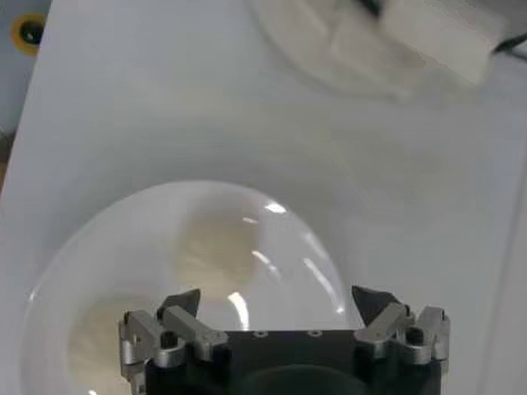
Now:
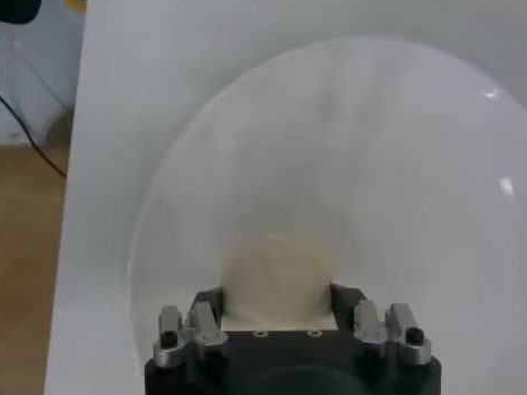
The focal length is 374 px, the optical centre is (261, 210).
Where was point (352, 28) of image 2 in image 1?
[206, 165]
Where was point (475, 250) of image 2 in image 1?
[276, 319]
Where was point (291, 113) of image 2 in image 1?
[153, 221]
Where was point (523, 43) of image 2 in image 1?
[323, 184]
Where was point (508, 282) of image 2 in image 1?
hidden
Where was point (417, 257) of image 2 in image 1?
[235, 321]
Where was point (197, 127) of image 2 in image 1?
[84, 229]
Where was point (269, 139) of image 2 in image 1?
[136, 237]
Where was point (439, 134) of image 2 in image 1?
[257, 240]
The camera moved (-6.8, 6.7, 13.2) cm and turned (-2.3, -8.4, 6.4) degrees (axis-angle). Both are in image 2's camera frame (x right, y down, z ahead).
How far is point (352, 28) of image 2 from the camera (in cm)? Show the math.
Same point in image 1: (206, 165)
Lens distortion: small
Corrected for the turn = (206, 165) rotated by (2.3, 8.4, -6.4) degrees = (256, 154)
Disparity in y = 154 - 28 = 126 px
Pixels from centre = 154 - 210 = -56 px
Depth = (focal length * move down - pixels from centre * move ahead) / disparity = (374 * 6.7 - (-56) * 13.2) / 126 = (2505.8 - (-739.2)) / 126 = 3245 / 126 = 25.8 cm
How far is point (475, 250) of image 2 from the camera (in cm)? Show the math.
Same point in image 1: (276, 319)
Lens distortion: small
Corrected for the turn = (276, 319) rotated by (2.3, 8.4, -6.4) degrees = (343, 299)
Disparity in x = 343 - 475 = -132 px
Pixels from centre = 343 - 261 = 82 px
Depth = (focal length * move right - pixels from centre * move ahead) / disparity = (374 * (-6.8) - 82 * 13.2) / (-132) = (-2543.2 - 1082.4) / (-132) = -3625.6 / (-132) = 27.5 cm
